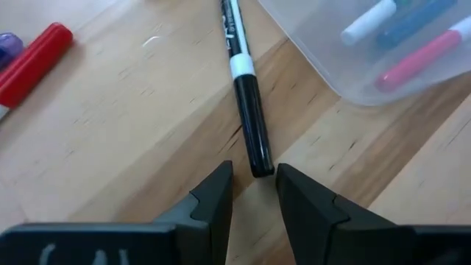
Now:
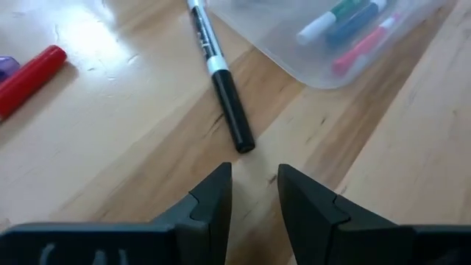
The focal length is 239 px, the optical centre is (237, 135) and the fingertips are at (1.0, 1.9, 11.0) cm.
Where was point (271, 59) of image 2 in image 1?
[306, 59]
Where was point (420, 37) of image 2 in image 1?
out of view
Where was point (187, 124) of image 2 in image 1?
[203, 134]
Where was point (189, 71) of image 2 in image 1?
[212, 63]
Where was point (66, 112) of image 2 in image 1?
[76, 108]
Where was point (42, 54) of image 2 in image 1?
[44, 34]
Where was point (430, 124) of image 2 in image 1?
out of view
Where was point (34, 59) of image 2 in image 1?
[37, 41]
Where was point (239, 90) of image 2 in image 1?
[263, 96]
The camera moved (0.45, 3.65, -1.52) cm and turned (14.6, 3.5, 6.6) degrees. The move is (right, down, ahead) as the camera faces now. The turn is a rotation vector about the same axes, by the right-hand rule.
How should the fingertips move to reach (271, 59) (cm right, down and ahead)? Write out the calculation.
Same point in image 1: (306, 59)
Lens distortion: small
With the camera's turn undone = (306, 59) rotated by (-14.6, -3.5, -6.6) degrees = (282, 117)
Shift in y = 117 - 59 = 58 px
Pixels from centre = 117 - 135 = -18 px
Depth = (focal length * move down - pixels from centre * move ahead) / shift = (239 * 3.65 - (-18) * (-1.52)) / 58 = (872.35 - 27.36) / 58 = 844.99 / 58 = 14.6 cm
Right of the camera = (x - centre x) * depth / focal length = (271 - 237) * 14.6 / 239 = 2.1 cm
Down from the camera = (y - centre y) * depth / focal length = (59 - 135) * 14.6 / 239 = -4.6 cm
Offset = (right, down, depth) - fingertips = (2.1, -4.6, 14.6) - (1.0, 1.9, 11.0) = (1.1, -6.5, 3.6) cm
Between the fingers? no
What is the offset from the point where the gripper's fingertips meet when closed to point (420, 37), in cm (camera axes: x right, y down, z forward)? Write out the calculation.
Same point in image 1: out of view, so can't triangulate
Depth by eye ≈ 17.2 cm
Right of the camera ≈ 13.4 cm
Down from the camera ≈ -7.1 cm
Offset = (right, down, depth) - fingertips = (13.4, -7.1, 17.2) - (1.0, 1.9, 11.0) = (12.4, -9.0, 6.2) cm
Between the fingers? no
